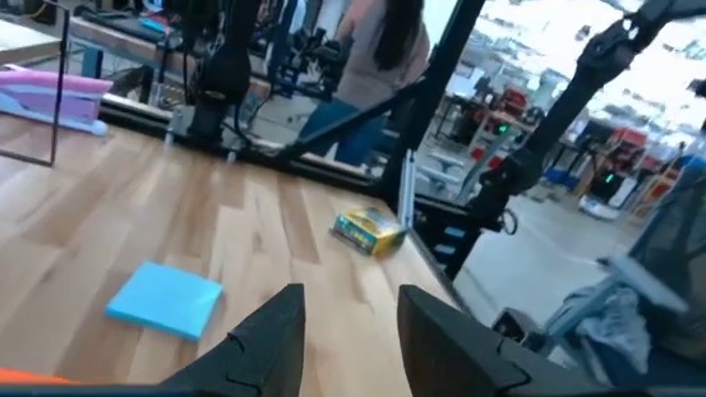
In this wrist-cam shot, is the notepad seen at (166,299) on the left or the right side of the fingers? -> left
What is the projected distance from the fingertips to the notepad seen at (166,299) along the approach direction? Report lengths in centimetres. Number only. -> 22.0
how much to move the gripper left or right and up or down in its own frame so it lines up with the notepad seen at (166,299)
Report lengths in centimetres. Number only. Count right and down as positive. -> (-14.5, 12.0)
